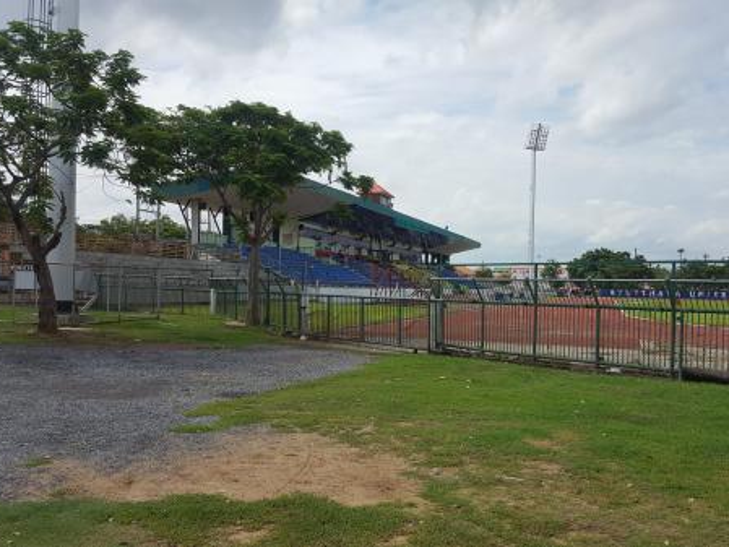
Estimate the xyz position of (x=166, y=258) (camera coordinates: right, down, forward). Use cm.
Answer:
(-1152, -85, 4514)

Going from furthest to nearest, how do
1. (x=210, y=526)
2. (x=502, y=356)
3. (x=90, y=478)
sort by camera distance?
(x=502, y=356) → (x=90, y=478) → (x=210, y=526)

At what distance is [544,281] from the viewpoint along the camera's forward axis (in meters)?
16.1

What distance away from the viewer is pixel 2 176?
2085cm

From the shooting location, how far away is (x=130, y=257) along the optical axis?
41784mm

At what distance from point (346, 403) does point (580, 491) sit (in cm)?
500

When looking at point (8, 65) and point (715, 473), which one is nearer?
point (715, 473)

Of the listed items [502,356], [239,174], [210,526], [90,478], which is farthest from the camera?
[239,174]

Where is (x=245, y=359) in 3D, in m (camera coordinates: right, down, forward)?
(-2.67, 1.94, 17.53)

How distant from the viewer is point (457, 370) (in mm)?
15154

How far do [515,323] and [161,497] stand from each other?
1166 centimetres

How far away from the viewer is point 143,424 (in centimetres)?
950

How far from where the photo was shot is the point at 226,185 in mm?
27403

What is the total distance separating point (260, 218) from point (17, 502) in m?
21.9

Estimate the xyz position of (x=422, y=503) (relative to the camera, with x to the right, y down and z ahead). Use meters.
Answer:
(0.46, 1.81, 6.12)

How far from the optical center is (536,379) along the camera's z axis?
13780 millimetres

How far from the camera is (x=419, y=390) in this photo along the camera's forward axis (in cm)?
1231

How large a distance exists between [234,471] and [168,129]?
65.1 ft

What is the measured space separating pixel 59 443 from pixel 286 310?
16.3 m

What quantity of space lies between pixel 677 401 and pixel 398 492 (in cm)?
616

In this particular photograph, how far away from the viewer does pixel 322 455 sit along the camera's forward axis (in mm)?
7829

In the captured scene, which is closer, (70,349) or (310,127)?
(70,349)

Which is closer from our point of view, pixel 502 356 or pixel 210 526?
pixel 210 526
